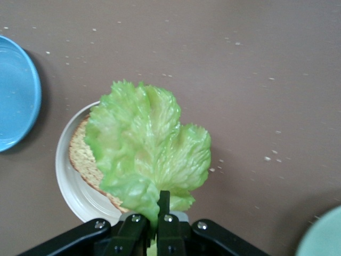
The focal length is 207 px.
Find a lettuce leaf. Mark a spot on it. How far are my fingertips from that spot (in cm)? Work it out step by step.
Where the fingertips would meet: pixel (158, 204), depth ≈ 16.4 cm
Lettuce leaf: pixel (146, 152), depth ≈ 14.2 cm
Ahead = object depth - fingertip depth = 14.2 - 16.4 = -2.2 cm
Right of the fingertips ≈ -0.6 cm
Down from the fingertips ≈ -4.4 cm
Straight-line distance = √(ahead² + right² + down²) = √((-2.2)² + (-0.6)² + (-4.4)²) = 5.0 cm
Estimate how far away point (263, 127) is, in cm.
27.9
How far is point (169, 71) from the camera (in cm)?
30.7
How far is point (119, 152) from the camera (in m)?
0.14
